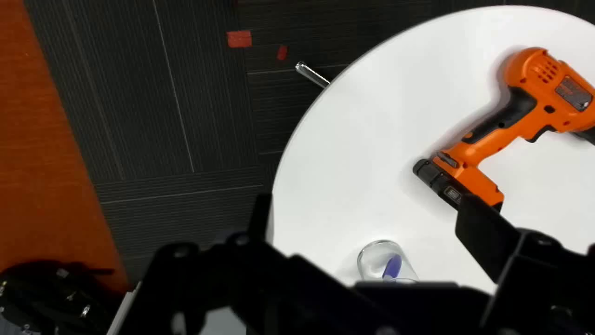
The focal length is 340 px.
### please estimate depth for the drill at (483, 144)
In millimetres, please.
425

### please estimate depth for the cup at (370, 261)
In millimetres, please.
533

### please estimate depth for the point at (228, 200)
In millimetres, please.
1250

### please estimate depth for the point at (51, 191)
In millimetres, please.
1175

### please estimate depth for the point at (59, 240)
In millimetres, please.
1253

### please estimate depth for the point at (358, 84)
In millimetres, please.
431

